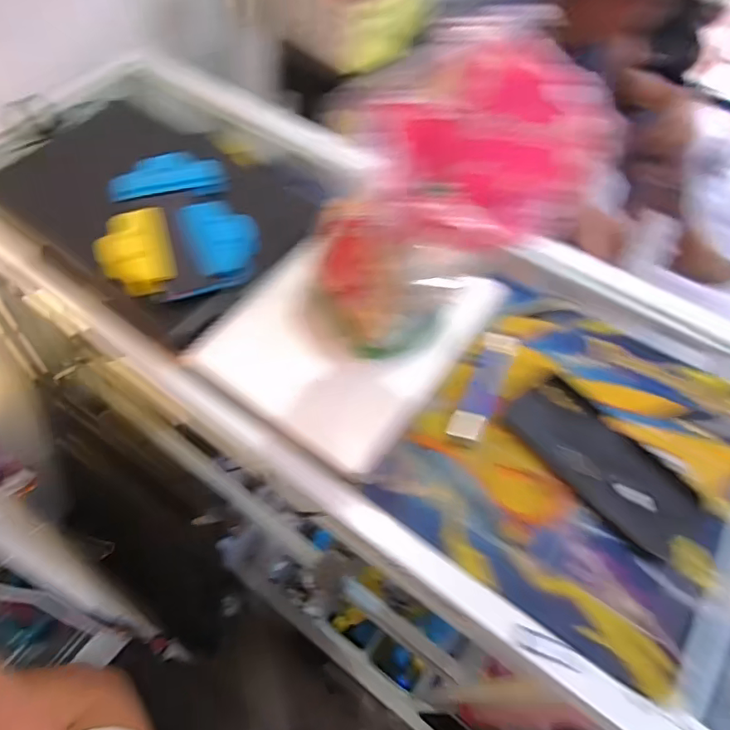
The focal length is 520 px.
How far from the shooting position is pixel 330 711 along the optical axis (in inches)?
46.75

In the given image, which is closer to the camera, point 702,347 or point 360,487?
point 360,487

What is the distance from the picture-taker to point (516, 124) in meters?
0.330

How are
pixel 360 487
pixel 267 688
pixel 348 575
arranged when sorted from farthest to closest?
1. pixel 267 688
2. pixel 348 575
3. pixel 360 487

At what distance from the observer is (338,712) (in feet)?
3.902

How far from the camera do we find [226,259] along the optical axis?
19.46 inches

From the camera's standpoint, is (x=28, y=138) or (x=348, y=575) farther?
(x=348, y=575)

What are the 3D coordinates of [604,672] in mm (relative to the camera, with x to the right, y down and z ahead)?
(160, 216, 385)

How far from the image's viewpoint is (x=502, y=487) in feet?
1.477

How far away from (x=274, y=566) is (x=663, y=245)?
1565mm

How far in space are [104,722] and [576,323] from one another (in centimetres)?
62.4

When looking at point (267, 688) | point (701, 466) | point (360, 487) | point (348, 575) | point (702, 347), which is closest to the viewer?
point (360, 487)

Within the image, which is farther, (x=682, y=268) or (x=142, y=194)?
(x=682, y=268)

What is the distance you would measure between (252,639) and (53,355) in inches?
33.02

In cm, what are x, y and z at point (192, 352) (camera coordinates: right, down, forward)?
(-16.4, -0.9, 46.1)

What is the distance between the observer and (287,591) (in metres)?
1.014

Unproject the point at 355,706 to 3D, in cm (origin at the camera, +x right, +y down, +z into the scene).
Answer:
(-3.3, 81.6, 119.9)

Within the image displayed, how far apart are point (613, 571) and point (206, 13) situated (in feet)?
3.152

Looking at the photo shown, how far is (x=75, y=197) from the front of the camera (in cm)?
58.4

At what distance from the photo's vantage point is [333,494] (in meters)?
0.422

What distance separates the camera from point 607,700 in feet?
1.234

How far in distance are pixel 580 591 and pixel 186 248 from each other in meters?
0.446

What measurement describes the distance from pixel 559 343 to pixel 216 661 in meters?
1.155
